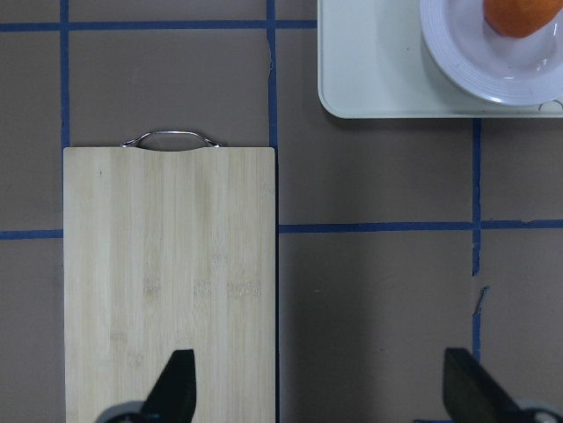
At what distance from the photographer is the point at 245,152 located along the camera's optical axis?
0.47 m

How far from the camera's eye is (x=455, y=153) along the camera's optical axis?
0.48 meters

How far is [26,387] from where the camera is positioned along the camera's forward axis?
474mm

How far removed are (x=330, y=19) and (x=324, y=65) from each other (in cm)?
5.3

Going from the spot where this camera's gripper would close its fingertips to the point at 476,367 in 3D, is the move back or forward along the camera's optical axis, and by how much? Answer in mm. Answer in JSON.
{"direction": "back", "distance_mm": 32}

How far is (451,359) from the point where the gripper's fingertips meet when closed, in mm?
50

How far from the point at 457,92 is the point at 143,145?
0.37 meters

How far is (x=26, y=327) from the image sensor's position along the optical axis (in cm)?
47.2

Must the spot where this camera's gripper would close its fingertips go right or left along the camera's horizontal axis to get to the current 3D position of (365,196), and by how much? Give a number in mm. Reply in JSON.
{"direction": "right", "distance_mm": 83}

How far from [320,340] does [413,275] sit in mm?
135

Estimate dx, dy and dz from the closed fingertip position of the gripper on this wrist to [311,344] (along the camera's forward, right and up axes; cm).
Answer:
(32.1, 1.9, -9.9)

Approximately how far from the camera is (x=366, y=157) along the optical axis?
48.0 cm

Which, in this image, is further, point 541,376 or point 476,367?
point 541,376

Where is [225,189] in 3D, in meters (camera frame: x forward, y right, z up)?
(0.466, -0.068, 0.025)

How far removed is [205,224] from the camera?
46.6cm

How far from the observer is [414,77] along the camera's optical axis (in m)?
0.48

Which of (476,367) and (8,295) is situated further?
(8,295)

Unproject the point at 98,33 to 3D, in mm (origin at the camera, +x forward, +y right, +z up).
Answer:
(468, -216, 204)

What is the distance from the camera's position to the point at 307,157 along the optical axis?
0.48m

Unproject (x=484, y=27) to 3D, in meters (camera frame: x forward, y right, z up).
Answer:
(0.474, 0.232, 0.214)

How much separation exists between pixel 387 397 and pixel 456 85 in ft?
1.22

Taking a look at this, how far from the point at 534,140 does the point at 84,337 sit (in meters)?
0.57

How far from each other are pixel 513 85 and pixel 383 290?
28.3 centimetres

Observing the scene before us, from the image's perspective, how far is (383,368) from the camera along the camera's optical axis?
0.48 m
